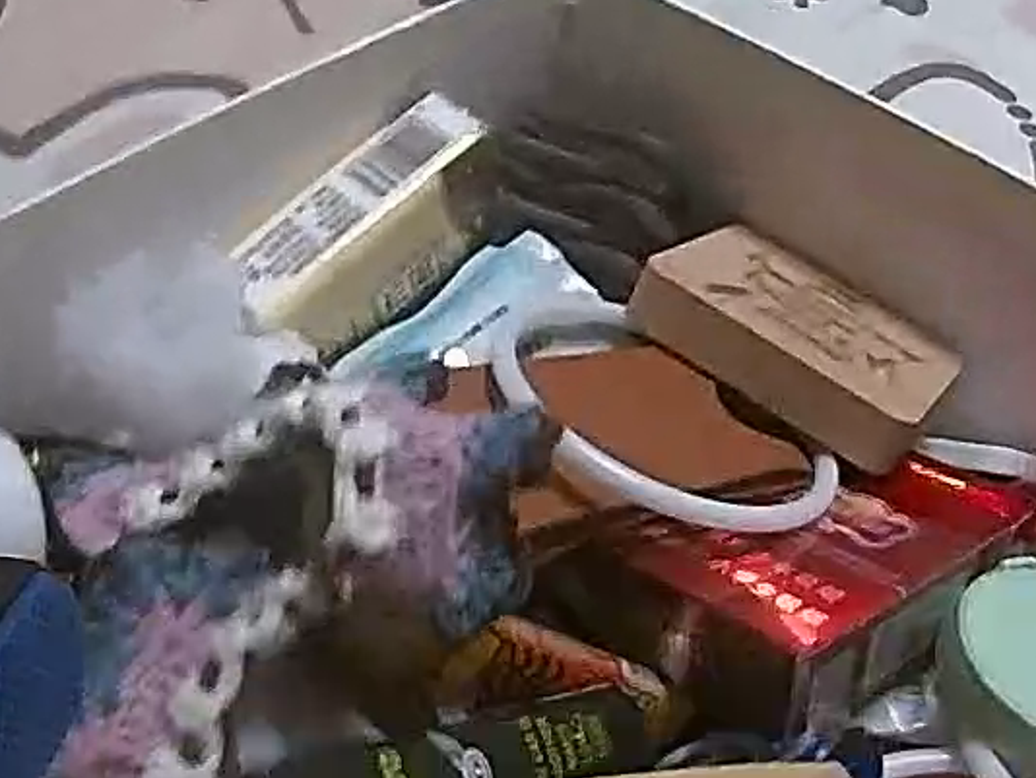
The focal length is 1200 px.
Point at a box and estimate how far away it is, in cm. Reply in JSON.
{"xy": [777, 76], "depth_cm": 30.3}
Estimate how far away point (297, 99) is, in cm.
25.9
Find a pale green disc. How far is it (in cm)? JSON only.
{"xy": [1025, 674], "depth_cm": 20.7}
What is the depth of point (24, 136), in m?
0.403
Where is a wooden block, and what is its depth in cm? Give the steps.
Pixel: (796, 340)
Edges: (659, 254), (924, 422)
Apparent size = sqrt((924 - 659)**2 + (422 - 254)**2) = 314 px
Physical size ~ 7.4 cm
Distance from the camera = focal length * physical size / apparent size = 1200 * 7.4 / 314 = 28.3 cm
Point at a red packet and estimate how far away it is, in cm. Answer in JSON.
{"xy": [835, 563], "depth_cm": 22.9}
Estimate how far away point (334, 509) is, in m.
0.170
